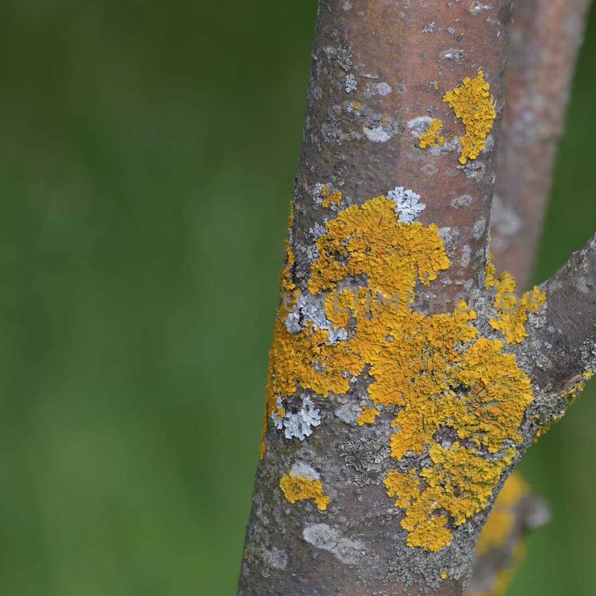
What's the real length of the pale grey lichen at (x=334, y=543), longest dimension? Answer in m. Number only.
0.025
